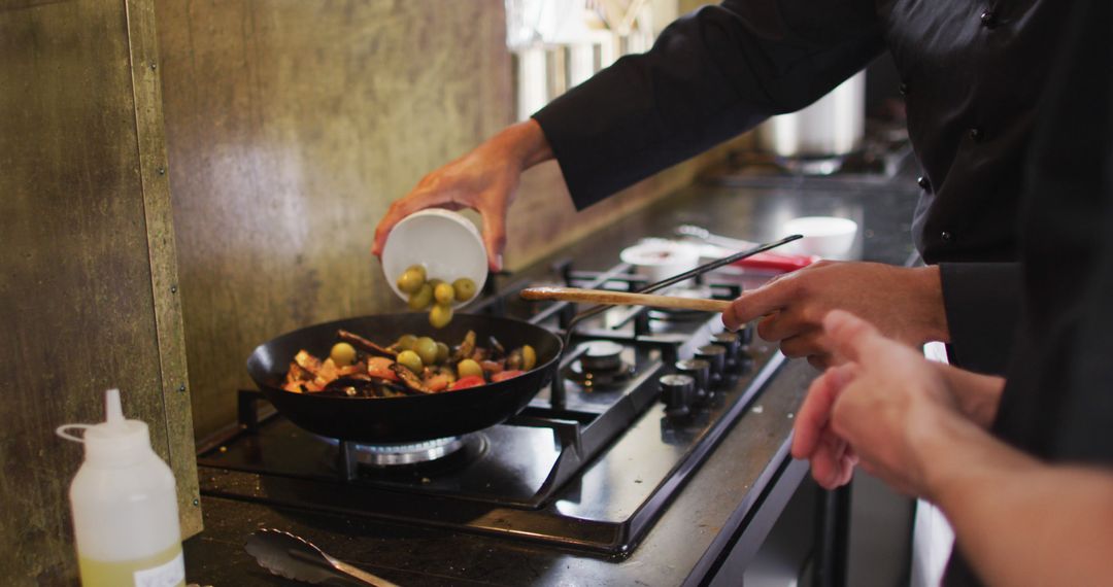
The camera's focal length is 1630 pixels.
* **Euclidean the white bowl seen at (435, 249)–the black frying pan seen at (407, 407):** 0.3 m
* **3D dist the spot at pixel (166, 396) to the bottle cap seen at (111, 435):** 0.2 m
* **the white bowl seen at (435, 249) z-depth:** 1.6 m
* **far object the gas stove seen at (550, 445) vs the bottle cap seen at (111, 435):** the gas stove
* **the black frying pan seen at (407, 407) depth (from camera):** 1.4 m
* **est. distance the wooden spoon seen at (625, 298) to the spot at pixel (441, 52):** 0.7 m
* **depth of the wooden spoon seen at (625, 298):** 1.5 m
